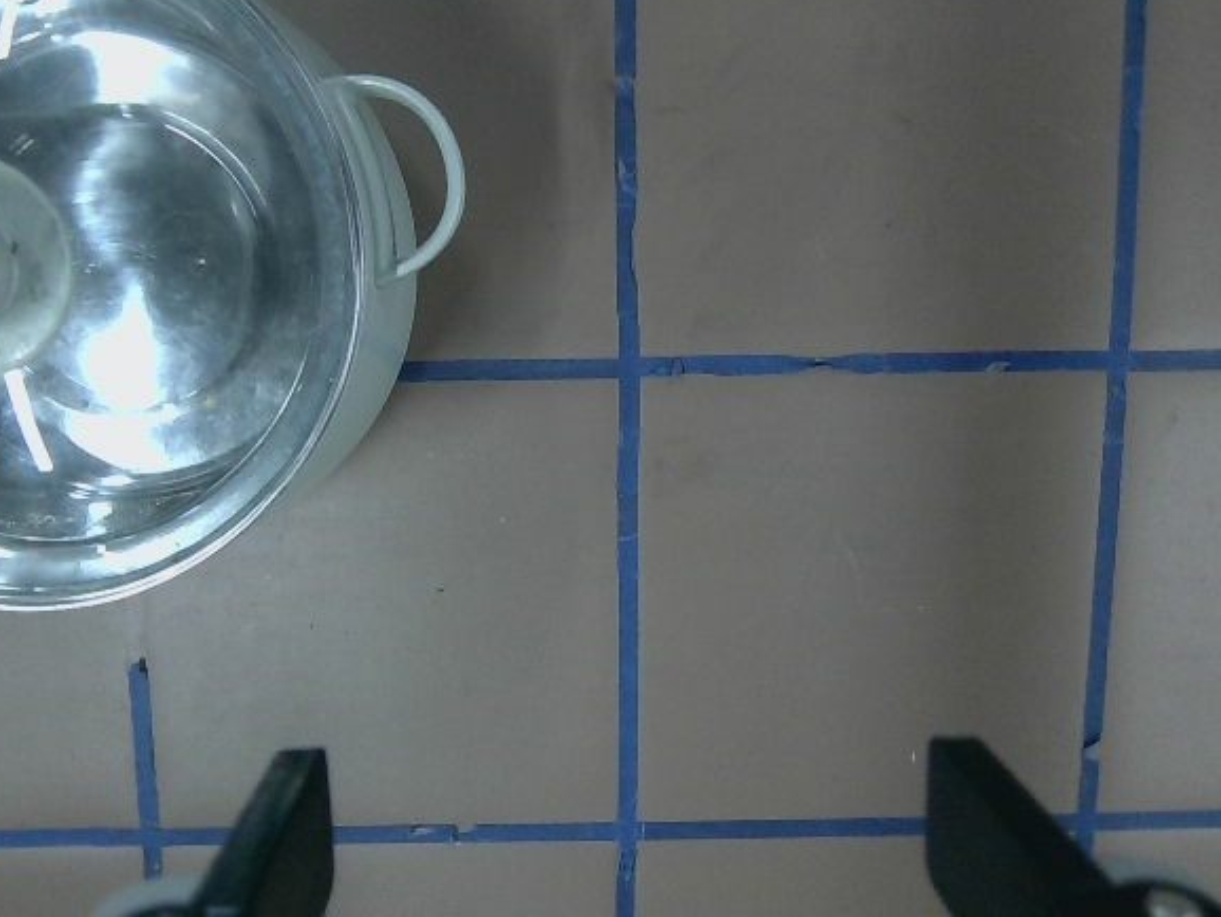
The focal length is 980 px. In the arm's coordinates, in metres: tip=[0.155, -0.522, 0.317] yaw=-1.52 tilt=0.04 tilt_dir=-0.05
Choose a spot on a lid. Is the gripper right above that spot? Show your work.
Lid: at (115, 246)
Going straight down, the gripper lands at: (573, 481)
Error right in the picture ≈ -0.186 m
Error up in the picture ≈ 0.111 m
Picture right, in the arm's axes = (cos(yaw), sin(yaw)) = (cos(-1.52), sin(-1.52)) = (0.051, -0.999)
Picture up, in the arm's axes = (-sin(yaw), cos(yaw)) = (0.999, 0.051)
Move = error right × picture right + error up × picture up = -0.186 × (0.051, -0.999) + 0.111 × (0.999, 0.051) = (0.101, 0.191) m
Target = tip + move = (0.155, -0.522) + (0.101, 0.191) = (0.256, -0.331) m
Length of the move = √(0.101² + 0.191²) = 0.216 m
Lined up (within 0.02 m)? 0.216 ≥ 0.02, so no
